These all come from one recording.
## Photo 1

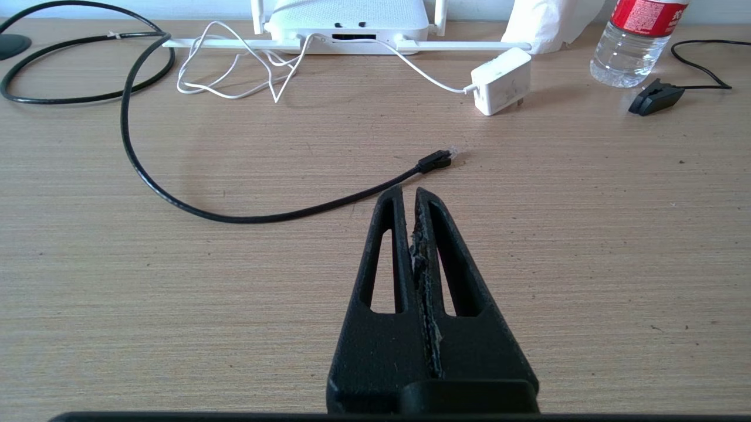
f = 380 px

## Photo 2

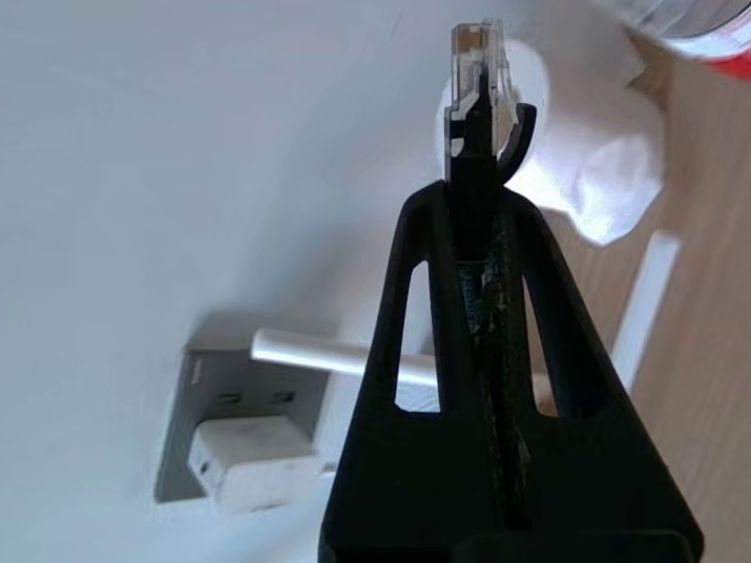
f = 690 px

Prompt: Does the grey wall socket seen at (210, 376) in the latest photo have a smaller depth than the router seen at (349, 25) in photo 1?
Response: yes

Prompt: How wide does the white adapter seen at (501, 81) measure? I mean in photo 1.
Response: around 0.066 meters

